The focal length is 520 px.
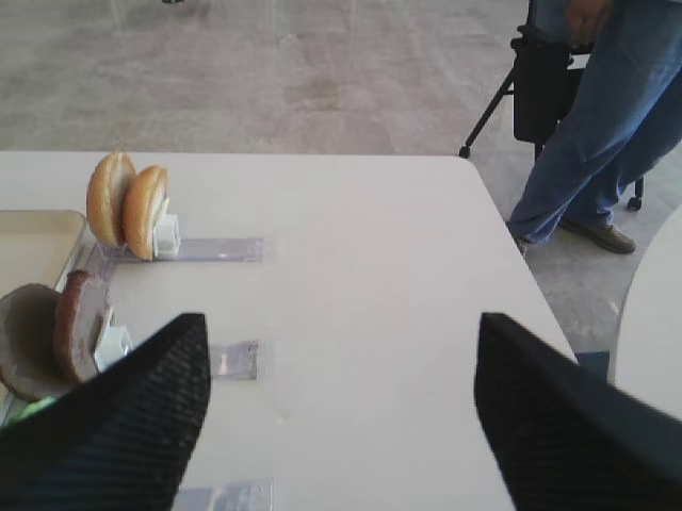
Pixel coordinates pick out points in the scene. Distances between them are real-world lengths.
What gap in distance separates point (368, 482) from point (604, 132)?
53.10 inches

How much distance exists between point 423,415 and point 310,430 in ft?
0.306

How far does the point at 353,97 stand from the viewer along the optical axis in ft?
9.186

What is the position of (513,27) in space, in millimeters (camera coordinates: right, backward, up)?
(1296, -4022, 1628)

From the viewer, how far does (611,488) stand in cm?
6.7

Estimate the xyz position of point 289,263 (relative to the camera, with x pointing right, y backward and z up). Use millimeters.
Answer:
(-59, -557, -26)

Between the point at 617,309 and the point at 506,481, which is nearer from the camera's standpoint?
the point at 506,481

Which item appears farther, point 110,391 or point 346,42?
point 346,42

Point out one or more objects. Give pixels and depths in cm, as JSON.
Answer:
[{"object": "meat patties", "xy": [64, 330], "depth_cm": 36.0}]

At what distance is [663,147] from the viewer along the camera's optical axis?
5.588 feet

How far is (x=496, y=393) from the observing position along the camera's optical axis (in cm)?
10.9

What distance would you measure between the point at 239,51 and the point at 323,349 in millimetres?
3056

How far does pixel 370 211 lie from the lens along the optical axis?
64.3cm

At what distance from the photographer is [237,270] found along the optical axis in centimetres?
54.2

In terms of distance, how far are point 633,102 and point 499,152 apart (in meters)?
1.083

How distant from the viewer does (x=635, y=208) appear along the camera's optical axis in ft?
7.237

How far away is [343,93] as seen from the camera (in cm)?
284.0

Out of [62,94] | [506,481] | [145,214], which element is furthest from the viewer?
[62,94]
